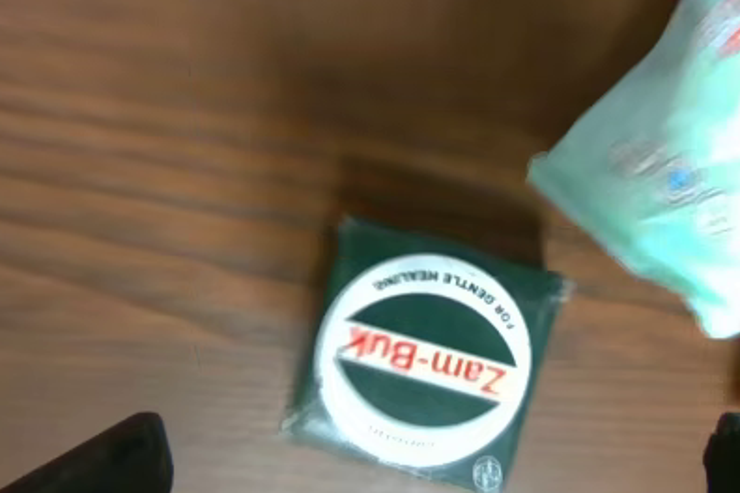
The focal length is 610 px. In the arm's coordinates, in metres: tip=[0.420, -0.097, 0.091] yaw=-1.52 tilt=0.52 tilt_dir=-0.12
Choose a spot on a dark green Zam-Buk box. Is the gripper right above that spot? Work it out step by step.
Dark green Zam-Buk box: pixel (413, 394)
Going straight down, the gripper lands at: (404, 375)
Offset right in the image ≈ 0.003 m
Offset up in the image ≈ -0.006 m
Image right, in the arm's axes = (cos(yaw), sin(yaw)) = (cos(-1.52), sin(-1.52)) = (0.051, -0.999)
Image up, in the arm's axes = (-sin(yaw), cos(yaw)) = (0.999, 0.051)
Move = offset right × image right + offset up × image up = 0.003 × (0.051, -0.999) + (-0.006) × (0.999, 0.051) = (-0.006, -0.003) m
Target = tip + move = (0.420, -0.097) + (-0.006, -0.003) = (0.414, -0.100) m
Distance to move = √((-0.006)² + (-0.003)²) = 0.007 m
Lined up (within 0.02 m)? 0.007 < 0.02, so yes
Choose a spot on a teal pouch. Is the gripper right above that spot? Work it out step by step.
Teal pouch: pixel (686, 170)
Going straight down, the gripper lands at: (404, 375)
Offset right in the image ≈ 0.071 m
Offset up in the image ≈ 0.053 m
Image right, in the arm's axes = (cos(yaw), sin(yaw)) = (cos(-1.52), sin(-1.52)) = (0.051, -0.999)
Image up, in the arm's axes = (-sin(yaw), cos(yaw)) = (0.999, 0.051)
Move = offset right × image right + offset up × image up = 0.071 × (0.051, -0.999) + 0.053 × (0.999, 0.051) = (0.057, -0.068) m
Target = tip + move = (0.420, -0.097) + (0.057, -0.068) = (0.477, -0.165) m
Distance to move = √(0.057² + (-0.068)²) = 0.089 m
Lined up (within 0.02 m)? 0.089 ≥ 0.02, so no
